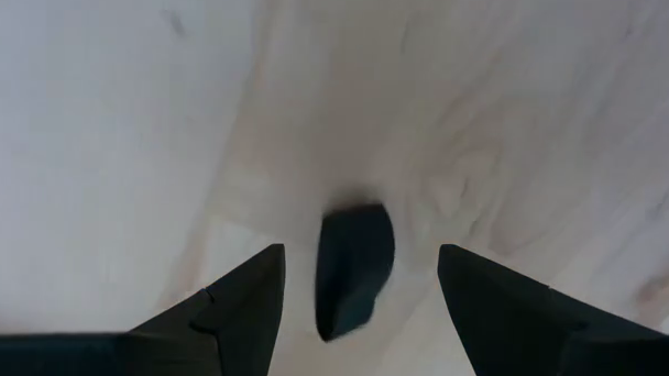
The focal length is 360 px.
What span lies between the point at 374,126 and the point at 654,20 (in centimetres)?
8.7

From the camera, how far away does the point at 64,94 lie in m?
0.115

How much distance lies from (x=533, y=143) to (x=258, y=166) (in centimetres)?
9.6

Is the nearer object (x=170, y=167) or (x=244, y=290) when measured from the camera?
(x=244, y=290)

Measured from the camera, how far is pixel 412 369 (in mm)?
174

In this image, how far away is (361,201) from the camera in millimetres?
133

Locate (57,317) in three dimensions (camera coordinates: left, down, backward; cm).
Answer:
(12.6, 5.9, -15.9)

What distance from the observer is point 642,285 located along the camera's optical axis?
0.494 feet

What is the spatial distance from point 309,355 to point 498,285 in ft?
0.396

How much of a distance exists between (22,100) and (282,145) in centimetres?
8.7

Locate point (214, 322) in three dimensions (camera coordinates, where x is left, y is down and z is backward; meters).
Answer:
(0.021, 0.023, -0.060)

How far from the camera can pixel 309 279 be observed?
0.149m

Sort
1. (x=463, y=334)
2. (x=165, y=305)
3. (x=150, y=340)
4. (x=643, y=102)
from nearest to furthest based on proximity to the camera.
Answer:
(x=150, y=340)
(x=463, y=334)
(x=643, y=102)
(x=165, y=305)

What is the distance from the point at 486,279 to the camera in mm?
80

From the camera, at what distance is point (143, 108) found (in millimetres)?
117

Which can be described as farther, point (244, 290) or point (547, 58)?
point (547, 58)

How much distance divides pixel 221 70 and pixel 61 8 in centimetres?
4.9

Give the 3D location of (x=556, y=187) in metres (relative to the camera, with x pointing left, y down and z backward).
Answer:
(-0.081, 0.000, -0.130)

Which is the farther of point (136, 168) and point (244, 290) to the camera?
point (136, 168)

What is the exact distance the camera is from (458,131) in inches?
4.77

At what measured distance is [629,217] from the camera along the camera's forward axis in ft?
0.446

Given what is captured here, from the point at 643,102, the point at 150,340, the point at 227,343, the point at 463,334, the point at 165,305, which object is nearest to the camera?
the point at 150,340

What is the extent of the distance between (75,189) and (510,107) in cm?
15.7
